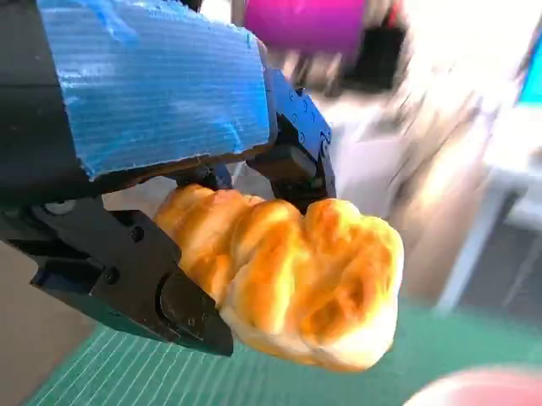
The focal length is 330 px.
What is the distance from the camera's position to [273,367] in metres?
0.26

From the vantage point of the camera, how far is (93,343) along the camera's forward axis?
0.854ft
